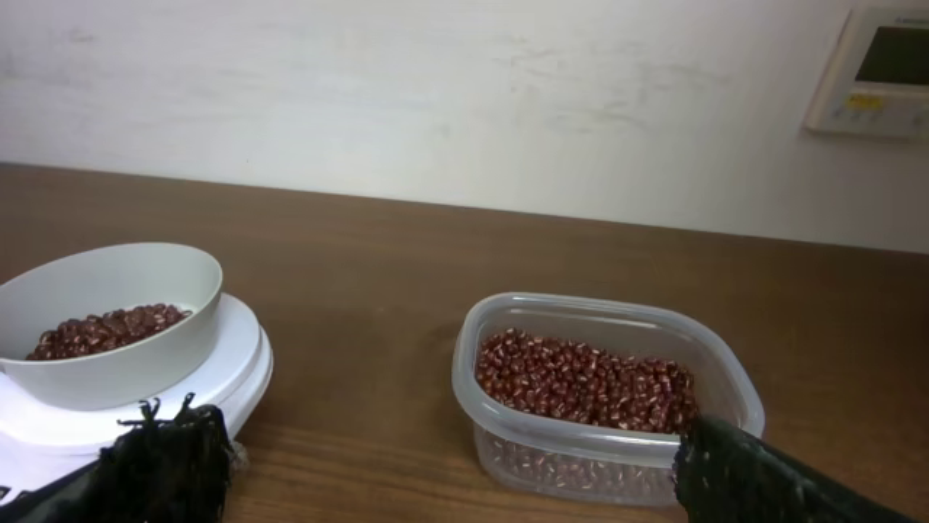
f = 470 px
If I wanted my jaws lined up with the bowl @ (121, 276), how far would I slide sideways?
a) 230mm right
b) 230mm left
b

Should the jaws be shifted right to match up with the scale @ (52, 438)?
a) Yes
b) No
b

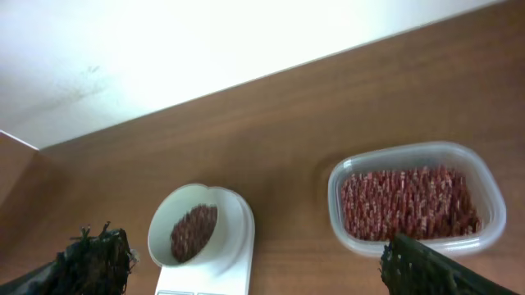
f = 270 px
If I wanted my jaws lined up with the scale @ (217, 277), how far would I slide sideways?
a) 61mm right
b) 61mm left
b

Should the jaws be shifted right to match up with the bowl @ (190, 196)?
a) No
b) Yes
a

